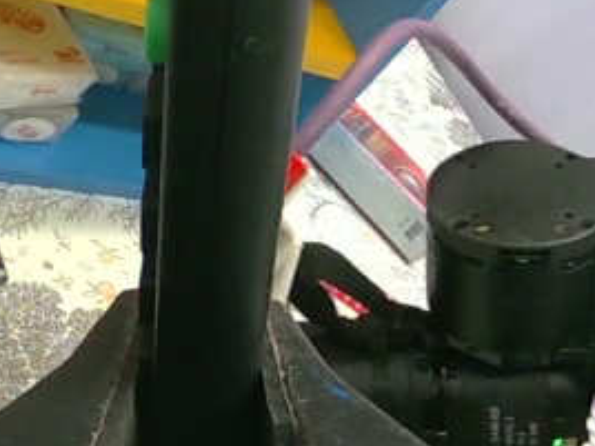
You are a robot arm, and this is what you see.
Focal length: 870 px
What depth does the camera see point (482, 347) at? (Unit: millimeters) Format: JSON
Answer:
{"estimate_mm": 291}
Which is the more faraway one, point (163, 327) or point (389, 362)? Format: JSON
Answer:
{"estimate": "point (389, 362)"}
depth from camera for point (385, 136)
(Unit: millimeters) Format: JSON
Answer:
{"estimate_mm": 731}
By how much does the camera's distance to point (27, 225) exceed its distance to point (429, 287)? (Unit: millimeters) Format: JSON
Answer:
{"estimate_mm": 184}
